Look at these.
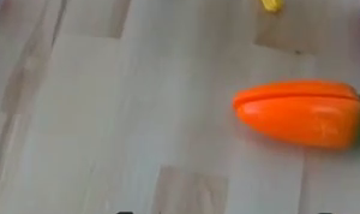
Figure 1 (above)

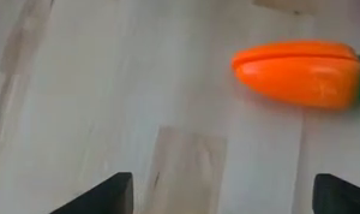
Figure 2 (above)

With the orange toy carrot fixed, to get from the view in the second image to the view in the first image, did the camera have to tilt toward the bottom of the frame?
no
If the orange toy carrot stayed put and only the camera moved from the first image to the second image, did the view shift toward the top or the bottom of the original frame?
the bottom
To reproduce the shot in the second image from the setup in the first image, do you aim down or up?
down
